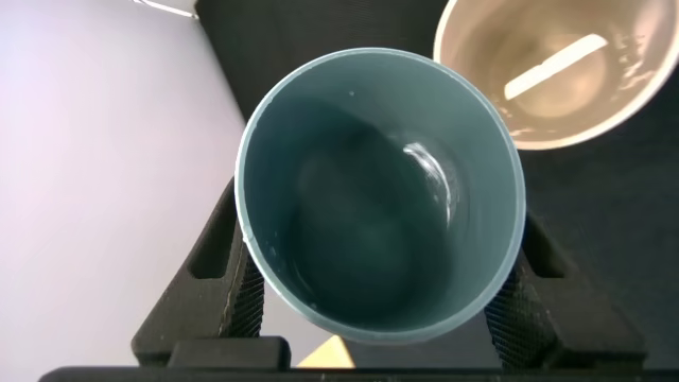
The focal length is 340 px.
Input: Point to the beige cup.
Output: (552, 69)
